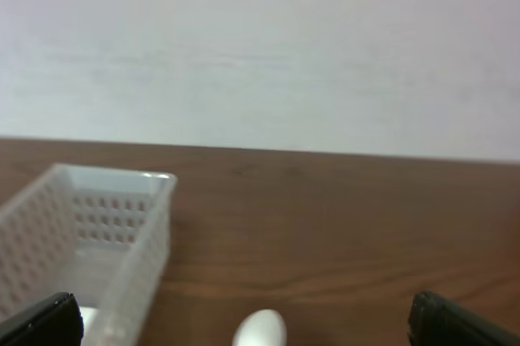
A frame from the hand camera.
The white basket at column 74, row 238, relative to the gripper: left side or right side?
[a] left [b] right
a
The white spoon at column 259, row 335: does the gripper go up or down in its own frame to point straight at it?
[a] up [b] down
b
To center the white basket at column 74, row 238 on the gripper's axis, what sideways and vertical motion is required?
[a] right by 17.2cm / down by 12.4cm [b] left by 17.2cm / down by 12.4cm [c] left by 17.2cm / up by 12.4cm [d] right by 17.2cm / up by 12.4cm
b
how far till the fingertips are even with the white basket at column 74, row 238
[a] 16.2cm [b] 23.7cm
b
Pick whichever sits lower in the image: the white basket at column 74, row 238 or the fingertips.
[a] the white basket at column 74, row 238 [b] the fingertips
b
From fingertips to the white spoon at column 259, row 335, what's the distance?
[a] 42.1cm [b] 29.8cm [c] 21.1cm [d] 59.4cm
c
